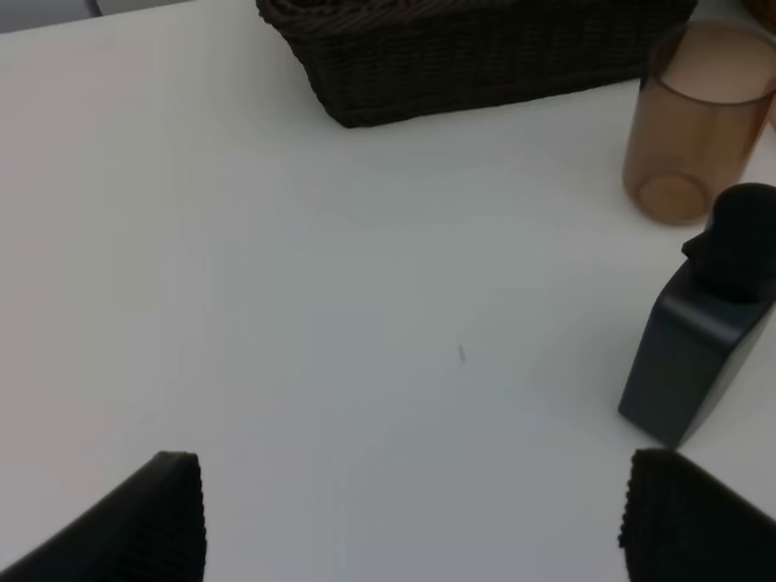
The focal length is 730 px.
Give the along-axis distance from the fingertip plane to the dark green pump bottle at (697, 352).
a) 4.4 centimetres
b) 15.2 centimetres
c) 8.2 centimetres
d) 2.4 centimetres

b

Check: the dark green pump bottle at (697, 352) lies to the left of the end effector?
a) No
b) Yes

a

